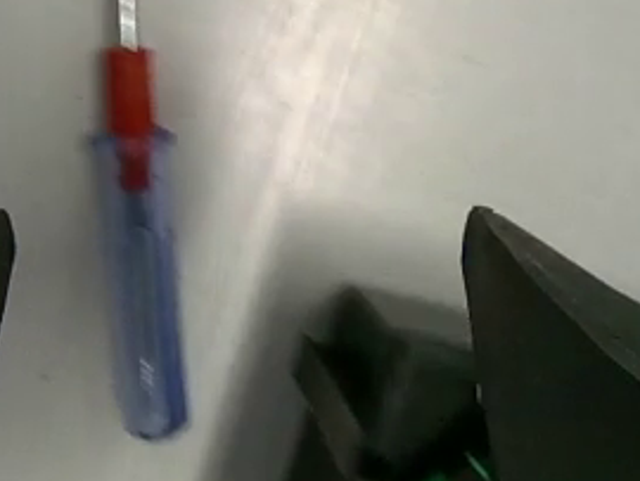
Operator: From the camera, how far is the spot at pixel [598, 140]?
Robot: Around 315 millimeters.
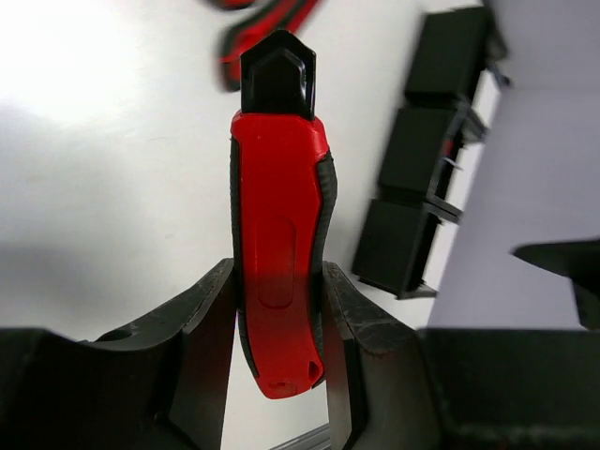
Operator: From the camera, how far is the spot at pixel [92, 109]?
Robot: Around 217 millimeters.
